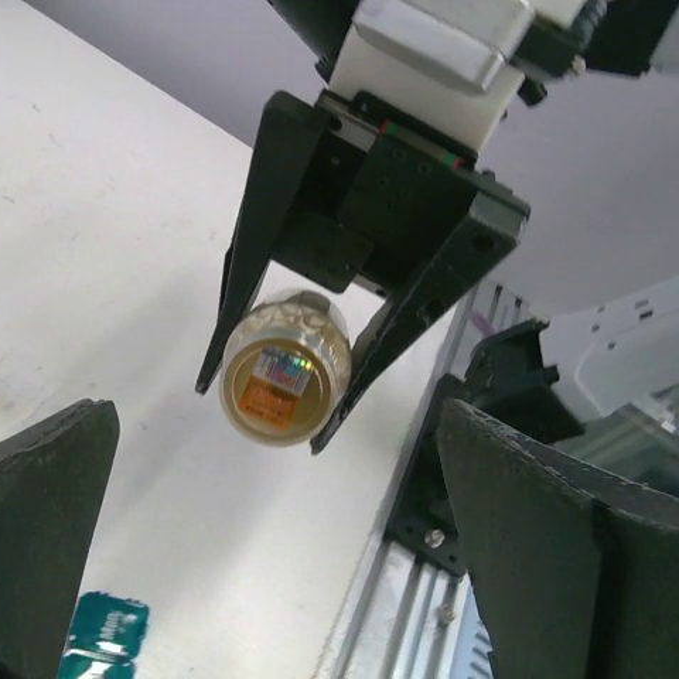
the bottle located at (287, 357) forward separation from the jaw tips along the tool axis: 3.4 centimeters.
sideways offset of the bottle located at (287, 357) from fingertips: Right 0.4 centimeters.
